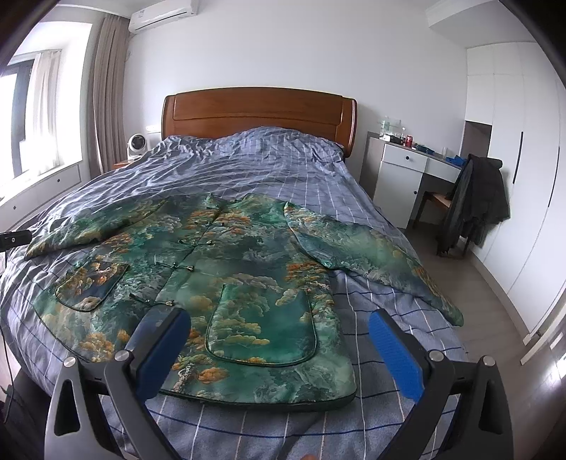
What's the distance to the surface at <185, 406> from the camera position, in cm?
Answer: 18.1 centimeters
Is the distance from the camera to the surface at <368, 317> smaller than the distance from the camera to the surface at <432, 137>? (yes/no)
Answer: Yes
how far the surface at <185, 406> from the surface at <416, 385>
Give it in cm.
Answer: 24.3 centimeters
Tell me by how much the surface at <116, 240> is farther from the camera than the surface at <313, 346>. Give it in cm.
Answer: 18.6 centimeters
How much is the distance from the surface at <313, 346> to the surface at <445, 119>, in cm?
Answer: 258.3 centimeters
Which object, the surface at <416, 385> or the surface at <445, 119>, has more distance to the camera?
Answer: The surface at <445, 119>
